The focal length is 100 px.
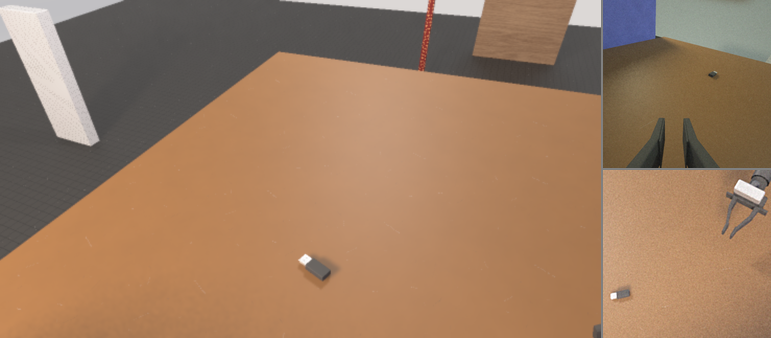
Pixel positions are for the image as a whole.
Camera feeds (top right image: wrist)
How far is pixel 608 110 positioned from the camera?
0.153 metres

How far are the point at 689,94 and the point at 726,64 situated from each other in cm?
31.9

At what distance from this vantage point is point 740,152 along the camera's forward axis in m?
0.155

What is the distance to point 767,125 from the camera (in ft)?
0.703

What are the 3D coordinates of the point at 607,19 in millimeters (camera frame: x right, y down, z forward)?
(-360, -289, 392)

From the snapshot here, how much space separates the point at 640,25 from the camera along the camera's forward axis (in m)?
0.581

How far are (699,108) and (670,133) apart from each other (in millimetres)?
81

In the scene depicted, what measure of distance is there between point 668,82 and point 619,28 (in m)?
0.458

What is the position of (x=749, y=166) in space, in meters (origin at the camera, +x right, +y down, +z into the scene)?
(0.085, 0.113, 0.143)

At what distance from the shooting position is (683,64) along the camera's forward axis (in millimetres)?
376

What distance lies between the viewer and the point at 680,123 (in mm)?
168

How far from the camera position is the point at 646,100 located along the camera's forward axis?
19.1 cm

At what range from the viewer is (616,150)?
0.373ft

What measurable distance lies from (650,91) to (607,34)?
1.418 feet

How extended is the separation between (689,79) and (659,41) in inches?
17.07

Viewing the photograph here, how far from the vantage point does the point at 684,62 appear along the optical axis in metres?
0.397

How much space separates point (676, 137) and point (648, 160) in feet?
0.348

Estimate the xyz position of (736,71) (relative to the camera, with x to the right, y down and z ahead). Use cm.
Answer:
(20.3, -5.3, 42.6)
